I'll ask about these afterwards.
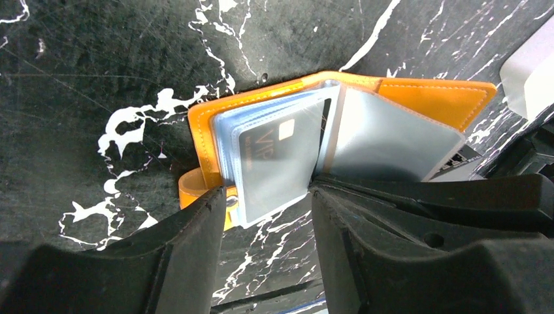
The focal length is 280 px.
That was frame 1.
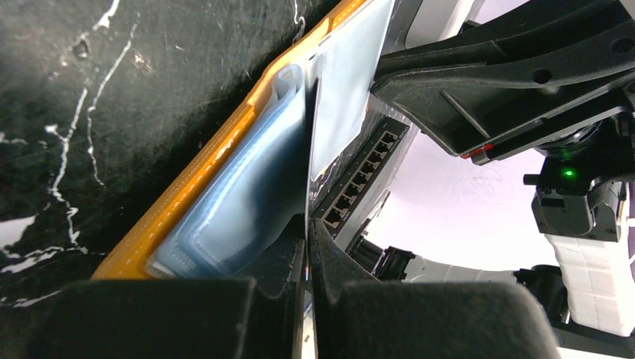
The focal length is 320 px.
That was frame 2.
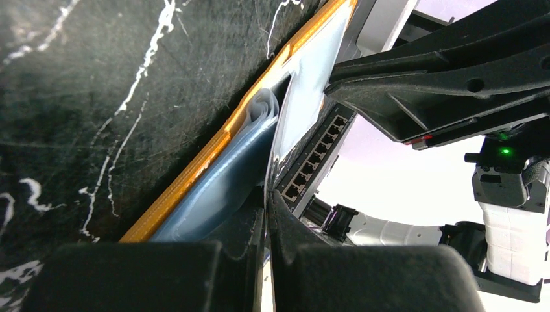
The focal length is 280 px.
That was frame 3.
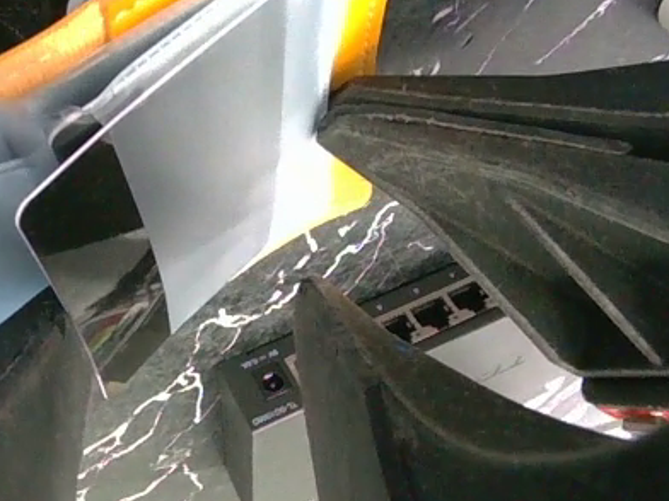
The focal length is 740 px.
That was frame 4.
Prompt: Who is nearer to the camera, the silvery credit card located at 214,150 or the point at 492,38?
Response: The silvery credit card located at 214,150

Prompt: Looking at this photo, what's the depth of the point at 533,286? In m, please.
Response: 0.169 m

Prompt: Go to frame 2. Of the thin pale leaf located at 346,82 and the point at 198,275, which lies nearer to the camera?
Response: The point at 198,275

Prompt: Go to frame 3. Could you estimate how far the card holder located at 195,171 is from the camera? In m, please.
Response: 0.086 m

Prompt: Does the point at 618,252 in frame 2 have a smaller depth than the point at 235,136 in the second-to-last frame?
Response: Nope

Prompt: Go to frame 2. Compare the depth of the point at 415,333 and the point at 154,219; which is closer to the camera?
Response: The point at 415,333

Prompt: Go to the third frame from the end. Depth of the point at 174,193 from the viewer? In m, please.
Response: 0.078 m

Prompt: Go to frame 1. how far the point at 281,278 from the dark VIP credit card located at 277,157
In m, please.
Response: 0.228 m

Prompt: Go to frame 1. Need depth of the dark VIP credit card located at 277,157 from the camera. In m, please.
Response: 0.156 m

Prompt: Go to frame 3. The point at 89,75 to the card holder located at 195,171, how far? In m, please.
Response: 0.045 m

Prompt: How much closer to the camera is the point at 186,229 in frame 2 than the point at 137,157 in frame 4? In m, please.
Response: 0.036 m

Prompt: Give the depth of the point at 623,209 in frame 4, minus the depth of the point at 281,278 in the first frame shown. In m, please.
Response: -0.204 m

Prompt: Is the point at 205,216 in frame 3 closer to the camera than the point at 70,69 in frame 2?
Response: Nope

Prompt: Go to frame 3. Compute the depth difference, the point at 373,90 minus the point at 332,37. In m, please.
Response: 0.033 m

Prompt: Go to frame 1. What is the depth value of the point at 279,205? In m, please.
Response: 0.194 m

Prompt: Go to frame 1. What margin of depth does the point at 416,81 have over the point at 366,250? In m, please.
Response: 0.072 m

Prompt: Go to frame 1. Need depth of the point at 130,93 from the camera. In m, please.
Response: 0.110 m

